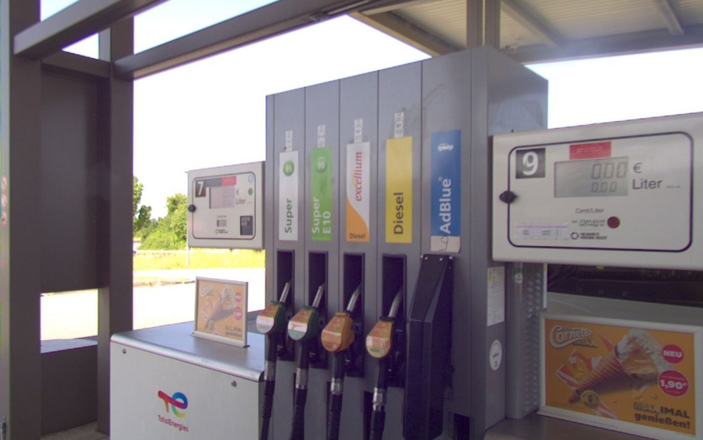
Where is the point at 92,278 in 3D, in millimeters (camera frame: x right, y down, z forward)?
(-1943, 426, 3916)

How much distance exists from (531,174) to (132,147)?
3293mm

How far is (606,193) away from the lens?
4.85 ft

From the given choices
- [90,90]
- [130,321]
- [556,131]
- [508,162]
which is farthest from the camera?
[130,321]

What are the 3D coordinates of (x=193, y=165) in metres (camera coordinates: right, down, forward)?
(-0.72, -0.24, 2.43)

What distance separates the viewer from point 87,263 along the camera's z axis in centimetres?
388

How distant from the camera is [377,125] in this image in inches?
67.0

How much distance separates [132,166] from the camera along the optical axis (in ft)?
13.1

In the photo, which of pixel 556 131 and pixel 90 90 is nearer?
pixel 556 131

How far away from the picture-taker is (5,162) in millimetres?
3315

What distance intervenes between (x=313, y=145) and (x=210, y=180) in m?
0.57

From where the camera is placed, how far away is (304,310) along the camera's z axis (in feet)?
34.1

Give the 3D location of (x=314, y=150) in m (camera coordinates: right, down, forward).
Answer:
(-0.12, -0.22, 1.80)

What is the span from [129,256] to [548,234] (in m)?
3.24

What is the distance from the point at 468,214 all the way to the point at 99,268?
323 cm

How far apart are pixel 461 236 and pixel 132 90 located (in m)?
3.31

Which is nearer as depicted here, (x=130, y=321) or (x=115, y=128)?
(x=115, y=128)

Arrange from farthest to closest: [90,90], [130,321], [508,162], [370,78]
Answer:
[130,321]
[90,90]
[370,78]
[508,162]

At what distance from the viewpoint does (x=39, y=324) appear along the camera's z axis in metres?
8.59

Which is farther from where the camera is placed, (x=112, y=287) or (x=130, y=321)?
(x=130, y=321)

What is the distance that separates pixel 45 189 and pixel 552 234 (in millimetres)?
3394

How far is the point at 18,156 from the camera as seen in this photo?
3307mm

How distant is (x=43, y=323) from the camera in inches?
338
